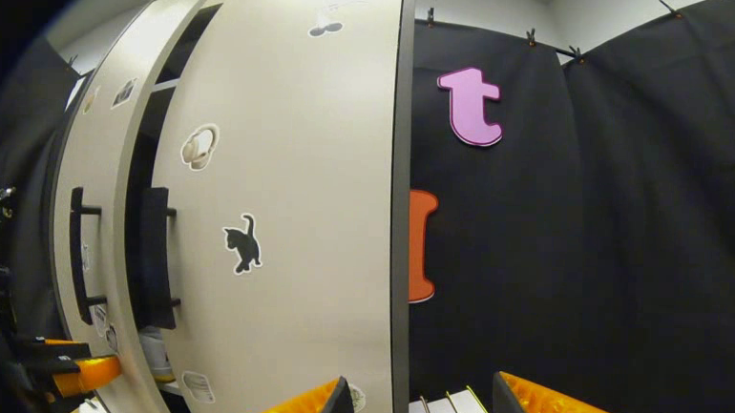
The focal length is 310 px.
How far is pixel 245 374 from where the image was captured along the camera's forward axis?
0.244 metres

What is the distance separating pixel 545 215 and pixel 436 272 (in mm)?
329

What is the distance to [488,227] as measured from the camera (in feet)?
2.129

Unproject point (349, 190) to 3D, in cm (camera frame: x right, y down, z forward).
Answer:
(-1.6, -1.7, 27.4)

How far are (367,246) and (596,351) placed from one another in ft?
2.566

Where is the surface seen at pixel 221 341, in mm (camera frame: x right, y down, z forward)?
(-150, 144, 246)

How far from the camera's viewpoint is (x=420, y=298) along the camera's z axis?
1.997 feet

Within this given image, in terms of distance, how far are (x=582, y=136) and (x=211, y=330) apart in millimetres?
986

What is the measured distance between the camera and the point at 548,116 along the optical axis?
72.5 cm

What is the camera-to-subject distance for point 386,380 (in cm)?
25.7

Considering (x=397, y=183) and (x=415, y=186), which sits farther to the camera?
(x=415, y=186)

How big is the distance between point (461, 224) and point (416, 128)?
27.9 cm

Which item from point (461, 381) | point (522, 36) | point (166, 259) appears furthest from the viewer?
point (522, 36)

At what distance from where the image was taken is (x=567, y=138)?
0.710 m

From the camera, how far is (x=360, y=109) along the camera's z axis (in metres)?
0.284

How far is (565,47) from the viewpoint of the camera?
0.801 meters

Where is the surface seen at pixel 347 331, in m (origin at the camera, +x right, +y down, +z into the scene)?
(-0.021, 0.130, 0.259)

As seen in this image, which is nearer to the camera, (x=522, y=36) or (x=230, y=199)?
(x=230, y=199)

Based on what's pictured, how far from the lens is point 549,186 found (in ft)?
2.219

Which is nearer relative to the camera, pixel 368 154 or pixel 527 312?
pixel 368 154

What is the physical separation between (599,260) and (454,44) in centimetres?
83.1

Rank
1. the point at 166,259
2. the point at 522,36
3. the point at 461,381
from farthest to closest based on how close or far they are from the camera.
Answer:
the point at 522,36 > the point at 461,381 > the point at 166,259

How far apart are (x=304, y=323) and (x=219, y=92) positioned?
0.920 feet
